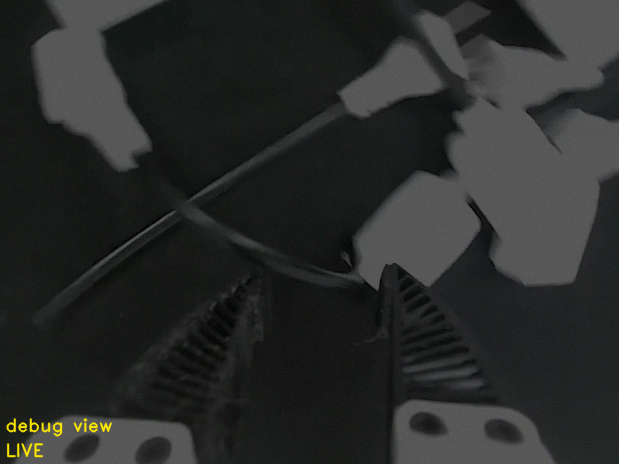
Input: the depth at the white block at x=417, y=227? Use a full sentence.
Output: The depth of the white block at x=417, y=227 is 17.7 centimeters.
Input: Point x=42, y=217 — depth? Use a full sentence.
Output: The camera sees point x=42, y=217 at a depth of 14.9 centimeters.
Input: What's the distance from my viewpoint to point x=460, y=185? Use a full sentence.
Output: Looking through the camera, point x=460, y=185 is about 17.7 centimeters away.
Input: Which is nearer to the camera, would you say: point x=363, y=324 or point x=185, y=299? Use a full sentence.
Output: Of the two, point x=363, y=324 and point x=185, y=299, the one nearest the camera is point x=185, y=299.
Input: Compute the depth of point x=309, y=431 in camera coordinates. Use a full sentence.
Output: Point x=309, y=431 appears at a camera distance of 21.5 centimeters.
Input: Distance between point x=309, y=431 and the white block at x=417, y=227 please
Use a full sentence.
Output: The white block at x=417, y=227 lies at a distance from point x=309, y=431 of about 11.5 centimeters.
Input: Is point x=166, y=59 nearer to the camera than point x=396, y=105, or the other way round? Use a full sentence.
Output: Of point x=396, y=105 and point x=166, y=59, the one in front from the camera's view is point x=166, y=59.
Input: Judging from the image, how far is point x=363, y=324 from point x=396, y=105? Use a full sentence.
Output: In the real scene, point x=363, y=324 and point x=396, y=105 are separated by 9.8 centimeters, point to point.
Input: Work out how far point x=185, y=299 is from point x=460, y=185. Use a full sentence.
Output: The segment joining point x=185, y=299 and point x=460, y=185 has a length of 11.9 centimeters.
